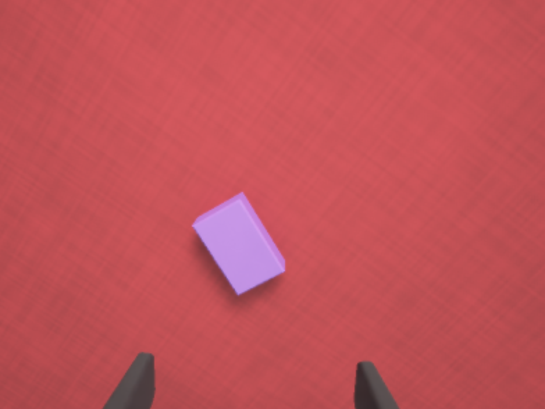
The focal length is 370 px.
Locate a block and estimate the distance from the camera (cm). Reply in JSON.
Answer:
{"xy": [239, 244], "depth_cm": 15.4}

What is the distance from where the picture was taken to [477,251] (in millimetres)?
168

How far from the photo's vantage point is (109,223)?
0.545ft

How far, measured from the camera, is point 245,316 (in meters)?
0.179

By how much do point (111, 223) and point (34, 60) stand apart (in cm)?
7.6

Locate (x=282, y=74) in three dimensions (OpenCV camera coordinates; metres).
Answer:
(0.004, -0.053, 0.147)

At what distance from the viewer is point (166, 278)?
174 millimetres

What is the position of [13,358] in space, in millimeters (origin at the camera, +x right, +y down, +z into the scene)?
(-134, 79, 188)

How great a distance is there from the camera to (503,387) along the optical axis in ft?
0.613

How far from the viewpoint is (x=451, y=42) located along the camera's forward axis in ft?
0.470

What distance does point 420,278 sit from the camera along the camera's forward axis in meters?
0.172

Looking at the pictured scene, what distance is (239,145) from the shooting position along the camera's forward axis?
15.5cm
